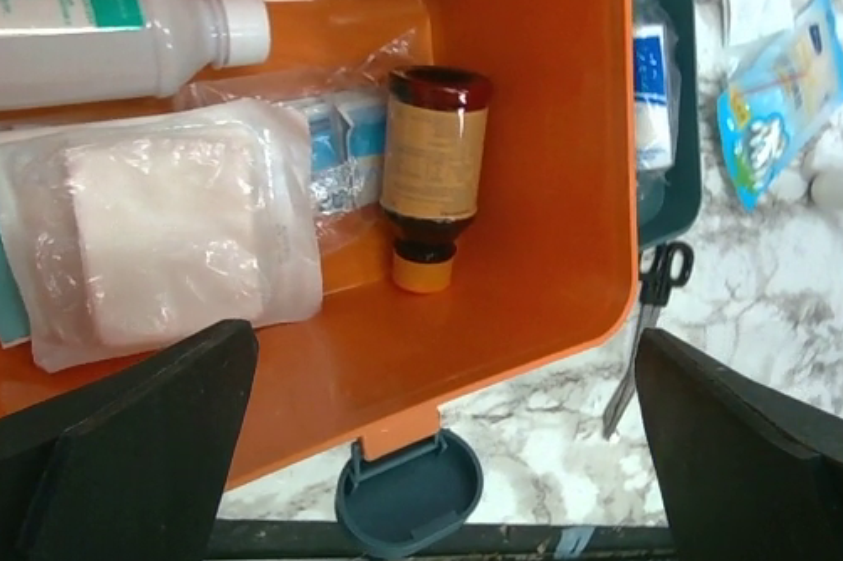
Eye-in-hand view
* **Euclidean distance to the brown bottle at (437, 106) from fingertips (centimetres):** 14
* **the blue pouch at (781, 98) lateral offset from jaws (centimetres; use signs: + is right):** 23
* **the blue pouch at (781, 98) ahead of fingertips along the gripper's axis (centimetres):** 31
